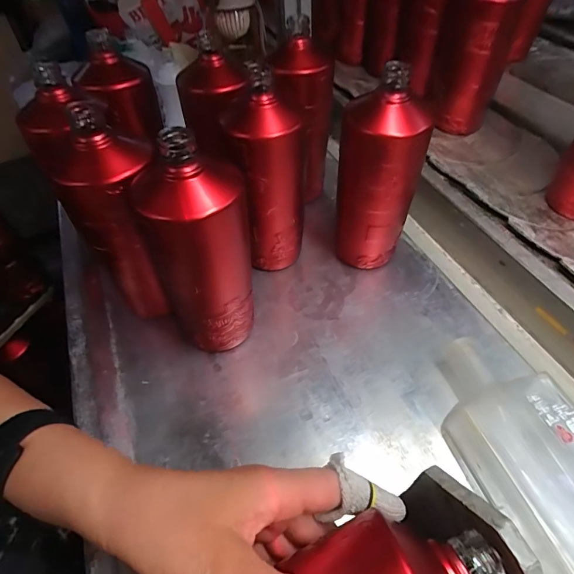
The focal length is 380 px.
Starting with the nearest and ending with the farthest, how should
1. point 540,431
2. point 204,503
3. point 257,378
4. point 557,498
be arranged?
point 204,503 < point 557,498 < point 540,431 < point 257,378

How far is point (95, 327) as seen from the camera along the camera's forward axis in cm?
41.2

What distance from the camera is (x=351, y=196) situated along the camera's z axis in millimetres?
406

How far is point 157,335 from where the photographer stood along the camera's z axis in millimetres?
412

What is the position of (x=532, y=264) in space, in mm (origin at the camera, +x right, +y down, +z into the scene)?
(263, -24, 411)

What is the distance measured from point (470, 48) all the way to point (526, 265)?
318 mm

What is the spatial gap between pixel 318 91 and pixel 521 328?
35.8 centimetres

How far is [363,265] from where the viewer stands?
1.501 ft

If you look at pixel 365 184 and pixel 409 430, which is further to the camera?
pixel 365 184

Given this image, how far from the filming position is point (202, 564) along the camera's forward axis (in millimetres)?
162

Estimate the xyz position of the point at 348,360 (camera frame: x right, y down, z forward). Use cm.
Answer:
(6.2, 7.4, 38.6)

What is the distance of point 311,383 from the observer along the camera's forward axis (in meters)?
0.370

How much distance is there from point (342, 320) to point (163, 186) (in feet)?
0.777

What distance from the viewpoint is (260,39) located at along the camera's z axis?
61.6 centimetres

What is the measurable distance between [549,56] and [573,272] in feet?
2.168

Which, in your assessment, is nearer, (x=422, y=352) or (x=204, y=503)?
(x=204, y=503)

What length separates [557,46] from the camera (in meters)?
0.825

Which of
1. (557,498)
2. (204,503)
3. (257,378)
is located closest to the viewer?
(204,503)

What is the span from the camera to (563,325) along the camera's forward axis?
0.395 metres

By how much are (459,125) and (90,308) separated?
1.951 feet

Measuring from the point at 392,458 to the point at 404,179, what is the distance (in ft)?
0.838

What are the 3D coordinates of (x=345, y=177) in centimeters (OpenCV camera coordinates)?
(6.1, -11.3, 39.8)

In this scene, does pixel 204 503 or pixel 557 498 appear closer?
pixel 204 503
